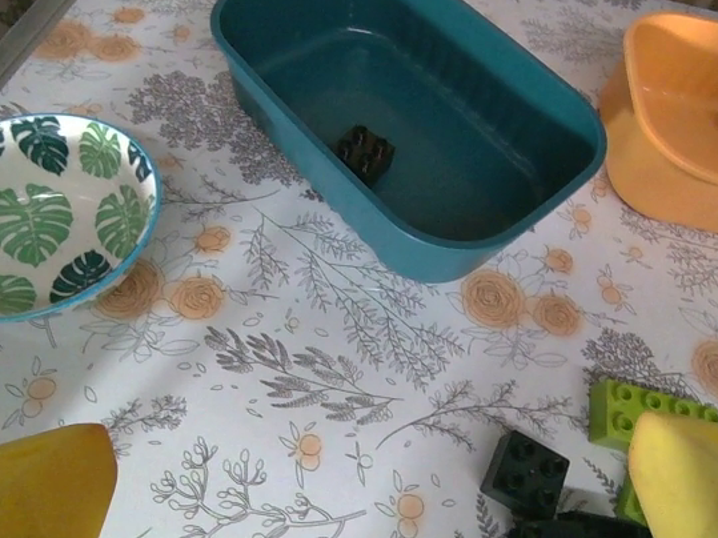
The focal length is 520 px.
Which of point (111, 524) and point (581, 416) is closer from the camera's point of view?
point (111, 524)

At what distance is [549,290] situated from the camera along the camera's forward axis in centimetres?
32.6

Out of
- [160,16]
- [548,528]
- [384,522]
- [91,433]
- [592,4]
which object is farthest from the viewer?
[592,4]

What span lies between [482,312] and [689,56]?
0.915 ft

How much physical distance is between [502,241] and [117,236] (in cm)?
21.3

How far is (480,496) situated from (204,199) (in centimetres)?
23.5

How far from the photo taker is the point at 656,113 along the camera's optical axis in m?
0.41

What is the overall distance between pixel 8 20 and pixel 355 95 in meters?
0.32

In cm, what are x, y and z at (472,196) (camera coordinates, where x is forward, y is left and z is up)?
(35.1, -7.7, 4.9)

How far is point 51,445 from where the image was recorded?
8.2cm

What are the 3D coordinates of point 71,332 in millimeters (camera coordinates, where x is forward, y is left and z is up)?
(279, 155, -34)

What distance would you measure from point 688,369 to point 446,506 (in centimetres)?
17.3

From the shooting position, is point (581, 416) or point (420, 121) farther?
point (420, 121)

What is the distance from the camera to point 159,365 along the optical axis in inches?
10.88

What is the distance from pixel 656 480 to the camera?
0.09 m

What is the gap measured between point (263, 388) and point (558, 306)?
0.18 metres

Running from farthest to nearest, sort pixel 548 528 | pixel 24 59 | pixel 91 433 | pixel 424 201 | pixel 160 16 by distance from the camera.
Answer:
pixel 160 16 > pixel 24 59 > pixel 424 201 > pixel 548 528 > pixel 91 433

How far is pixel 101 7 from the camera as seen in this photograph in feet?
1.32

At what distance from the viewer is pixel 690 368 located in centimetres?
31.2

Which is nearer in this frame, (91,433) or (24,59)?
(91,433)

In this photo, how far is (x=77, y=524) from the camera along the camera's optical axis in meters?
0.09

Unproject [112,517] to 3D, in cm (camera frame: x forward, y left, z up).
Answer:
(24.1, 11.4, -11.5)

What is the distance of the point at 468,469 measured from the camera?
0.27 metres
